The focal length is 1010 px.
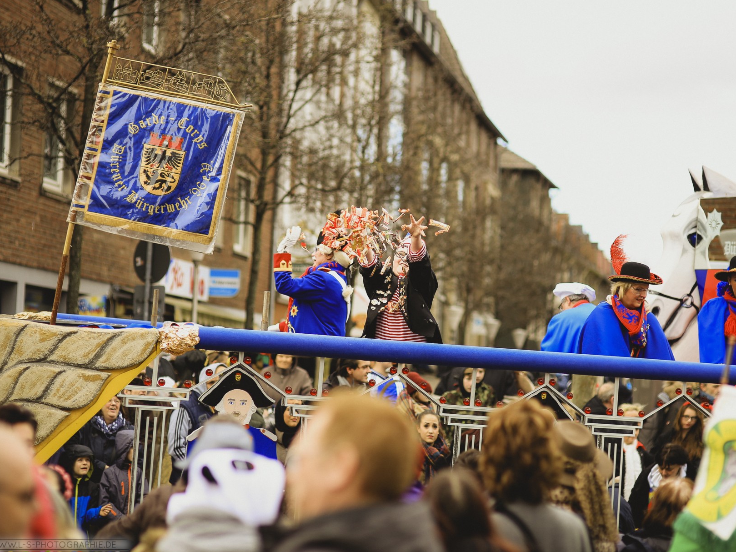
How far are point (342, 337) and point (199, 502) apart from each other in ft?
11.8

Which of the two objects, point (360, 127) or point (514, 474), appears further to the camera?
point (360, 127)

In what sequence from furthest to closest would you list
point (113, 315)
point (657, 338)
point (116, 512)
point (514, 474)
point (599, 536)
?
point (113, 315)
point (657, 338)
point (116, 512)
point (599, 536)
point (514, 474)

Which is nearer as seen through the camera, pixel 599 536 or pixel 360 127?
pixel 599 536

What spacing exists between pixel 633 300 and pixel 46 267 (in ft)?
43.6

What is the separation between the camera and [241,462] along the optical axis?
3.45 m

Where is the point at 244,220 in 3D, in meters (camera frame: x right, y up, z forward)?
(-3.21, 1.45, 26.23)

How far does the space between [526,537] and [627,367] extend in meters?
3.47

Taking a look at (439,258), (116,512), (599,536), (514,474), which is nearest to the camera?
(514,474)

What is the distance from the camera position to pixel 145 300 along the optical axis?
14.5 metres

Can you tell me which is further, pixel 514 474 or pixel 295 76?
pixel 295 76

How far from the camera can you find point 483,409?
672 cm

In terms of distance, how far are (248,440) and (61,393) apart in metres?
3.06

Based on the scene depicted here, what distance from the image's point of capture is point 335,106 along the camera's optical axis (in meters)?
23.0

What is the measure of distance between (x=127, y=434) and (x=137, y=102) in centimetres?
229

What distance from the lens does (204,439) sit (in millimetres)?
3550

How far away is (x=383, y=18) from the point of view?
26.9m

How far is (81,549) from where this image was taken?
395cm

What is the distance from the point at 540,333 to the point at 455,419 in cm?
4361

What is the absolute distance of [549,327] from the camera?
32.4 feet

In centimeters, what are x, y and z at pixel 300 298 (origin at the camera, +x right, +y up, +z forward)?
(-56, -18, 828)

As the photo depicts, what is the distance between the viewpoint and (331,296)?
8291 mm

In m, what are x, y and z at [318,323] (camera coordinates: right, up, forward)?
(-0.40, -0.39, 8.30)
